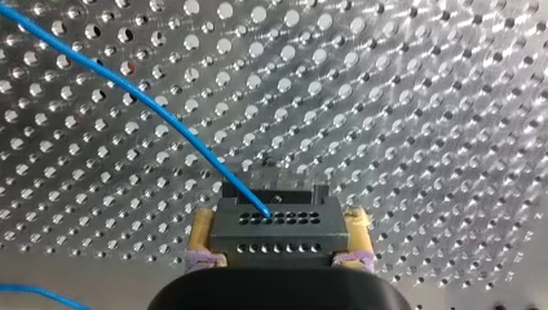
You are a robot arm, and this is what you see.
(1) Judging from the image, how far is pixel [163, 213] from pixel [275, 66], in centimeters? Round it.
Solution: 16 cm
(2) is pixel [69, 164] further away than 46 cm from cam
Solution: nope
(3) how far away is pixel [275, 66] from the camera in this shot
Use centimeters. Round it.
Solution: 29 cm
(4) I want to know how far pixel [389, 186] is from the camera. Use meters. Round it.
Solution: 0.34 m
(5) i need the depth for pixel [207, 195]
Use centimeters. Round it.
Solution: 34 cm
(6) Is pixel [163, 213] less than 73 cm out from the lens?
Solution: yep
